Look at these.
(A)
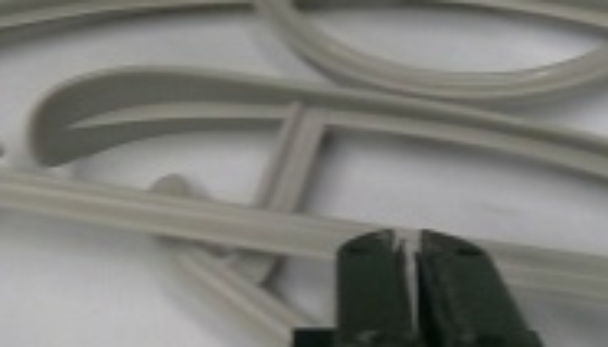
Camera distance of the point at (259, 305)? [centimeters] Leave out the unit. 16.8
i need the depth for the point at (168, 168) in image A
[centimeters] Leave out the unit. 20.1
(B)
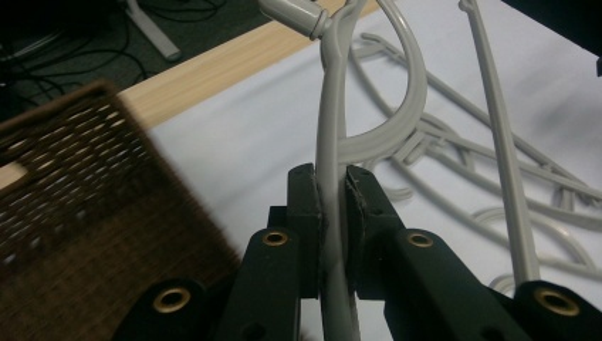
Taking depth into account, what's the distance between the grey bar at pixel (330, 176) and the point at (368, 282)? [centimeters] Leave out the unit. 2.9
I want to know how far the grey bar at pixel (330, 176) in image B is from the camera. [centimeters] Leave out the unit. 8.5
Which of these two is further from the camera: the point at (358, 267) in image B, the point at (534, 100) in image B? point at (534, 100) in image B
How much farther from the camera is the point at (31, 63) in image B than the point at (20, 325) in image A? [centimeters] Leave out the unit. 110.4
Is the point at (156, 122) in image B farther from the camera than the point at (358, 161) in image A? yes
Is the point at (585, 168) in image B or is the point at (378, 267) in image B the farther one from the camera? point at (585, 168) in image B
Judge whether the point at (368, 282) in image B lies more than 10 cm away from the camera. no
